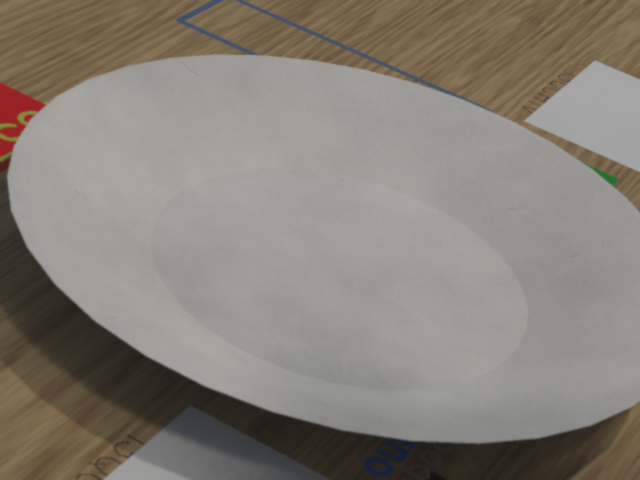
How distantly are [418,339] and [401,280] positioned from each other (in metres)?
0.03

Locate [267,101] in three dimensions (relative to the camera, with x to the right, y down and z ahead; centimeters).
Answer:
(-1.6, -4.2, 53.8)

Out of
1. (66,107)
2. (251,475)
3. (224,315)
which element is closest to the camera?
(251,475)

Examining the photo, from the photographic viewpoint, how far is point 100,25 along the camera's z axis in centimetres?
58.8

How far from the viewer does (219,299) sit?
460mm

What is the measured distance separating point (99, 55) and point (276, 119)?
0.07 m

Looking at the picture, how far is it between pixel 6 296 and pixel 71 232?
0.076 ft

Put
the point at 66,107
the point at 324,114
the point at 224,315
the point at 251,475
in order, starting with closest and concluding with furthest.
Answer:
the point at 251,475 < the point at 224,315 < the point at 66,107 < the point at 324,114

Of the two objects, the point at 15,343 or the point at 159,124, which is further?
the point at 159,124

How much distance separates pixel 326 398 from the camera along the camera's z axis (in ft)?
1.38

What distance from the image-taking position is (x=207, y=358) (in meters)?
0.42

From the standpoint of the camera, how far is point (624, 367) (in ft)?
1.48

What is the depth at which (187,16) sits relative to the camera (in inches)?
23.96

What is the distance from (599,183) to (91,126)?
0.496ft

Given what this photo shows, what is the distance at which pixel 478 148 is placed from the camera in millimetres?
540

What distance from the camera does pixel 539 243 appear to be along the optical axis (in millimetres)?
512

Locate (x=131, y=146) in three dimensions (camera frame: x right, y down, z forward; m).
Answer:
(-0.053, -0.027, 0.501)

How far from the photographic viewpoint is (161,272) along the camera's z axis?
0.46 metres

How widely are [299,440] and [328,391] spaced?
14 millimetres

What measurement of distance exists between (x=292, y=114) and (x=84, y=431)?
16.0 centimetres

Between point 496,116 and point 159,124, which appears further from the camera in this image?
point 496,116

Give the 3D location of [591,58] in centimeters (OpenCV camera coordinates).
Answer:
(10.1, -6.7, 65.5)
